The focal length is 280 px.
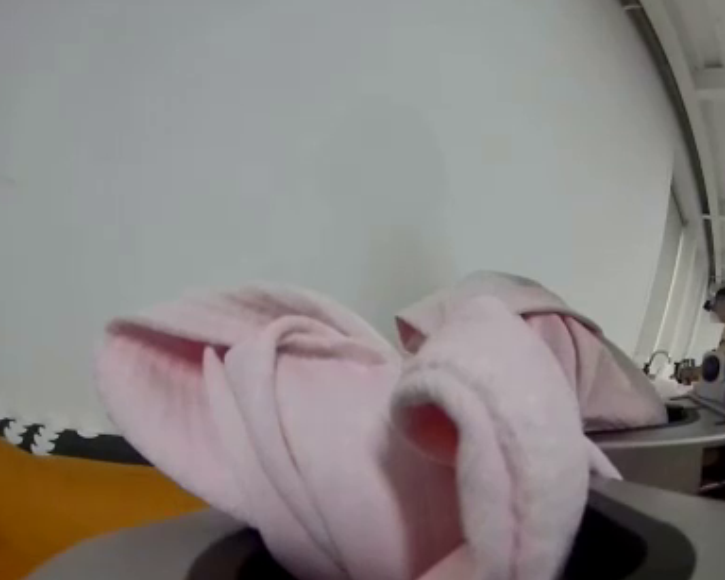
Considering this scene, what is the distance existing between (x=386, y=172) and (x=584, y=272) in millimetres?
850

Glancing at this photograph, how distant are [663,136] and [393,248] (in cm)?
215.7

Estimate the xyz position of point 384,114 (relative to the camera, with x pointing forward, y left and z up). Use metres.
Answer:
(0.529, -0.029, 0.343)

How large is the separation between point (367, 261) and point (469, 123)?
411 millimetres

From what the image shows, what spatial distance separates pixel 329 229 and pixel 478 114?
0.462 meters

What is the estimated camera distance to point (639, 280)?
3.687ft

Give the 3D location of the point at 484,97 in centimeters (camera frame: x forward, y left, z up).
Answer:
(61.2, -27.0, 48.9)

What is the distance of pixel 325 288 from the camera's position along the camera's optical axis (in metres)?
0.526

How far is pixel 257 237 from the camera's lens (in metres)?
0.478

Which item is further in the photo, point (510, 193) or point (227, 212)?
point (510, 193)

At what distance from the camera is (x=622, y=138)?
2.992ft

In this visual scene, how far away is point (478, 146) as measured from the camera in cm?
62.1

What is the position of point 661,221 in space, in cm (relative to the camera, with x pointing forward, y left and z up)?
(120.2, -183.4, 54.2)

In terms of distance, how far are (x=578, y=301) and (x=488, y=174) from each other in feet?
2.070

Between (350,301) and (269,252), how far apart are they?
6.61 inches

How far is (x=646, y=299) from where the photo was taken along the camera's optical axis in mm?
1215

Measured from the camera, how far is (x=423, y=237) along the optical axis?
59.2 cm

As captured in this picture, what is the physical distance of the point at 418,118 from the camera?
556 mm

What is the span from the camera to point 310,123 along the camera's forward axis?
48.4 cm

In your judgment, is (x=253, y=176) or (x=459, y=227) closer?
(x=253, y=176)

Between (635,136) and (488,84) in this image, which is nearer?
(488,84)

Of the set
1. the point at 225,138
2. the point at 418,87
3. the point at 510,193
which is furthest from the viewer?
the point at 510,193

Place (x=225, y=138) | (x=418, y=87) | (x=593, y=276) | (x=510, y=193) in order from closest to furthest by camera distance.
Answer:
(x=225, y=138)
(x=418, y=87)
(x=510, y=193)
(x=593, y=276)
